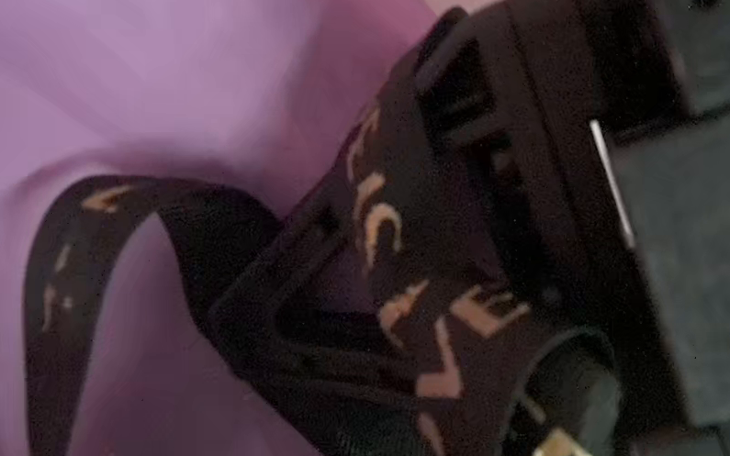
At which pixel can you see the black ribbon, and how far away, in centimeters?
(466, 345), 7.6 centimeters

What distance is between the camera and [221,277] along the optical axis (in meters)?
0.12

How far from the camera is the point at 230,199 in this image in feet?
0.38

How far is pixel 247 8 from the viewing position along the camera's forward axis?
118 mm

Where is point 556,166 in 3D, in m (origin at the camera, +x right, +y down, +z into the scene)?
(0.025, -0.007, 0.076)

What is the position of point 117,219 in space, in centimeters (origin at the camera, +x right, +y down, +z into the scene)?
(-3.7, -0.1, 10.7)

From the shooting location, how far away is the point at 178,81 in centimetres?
11.0

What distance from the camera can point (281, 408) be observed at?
12.3 cm

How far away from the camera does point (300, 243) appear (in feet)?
0.35

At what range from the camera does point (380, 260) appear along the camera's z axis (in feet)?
0.29

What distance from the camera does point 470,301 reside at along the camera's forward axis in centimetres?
7.8
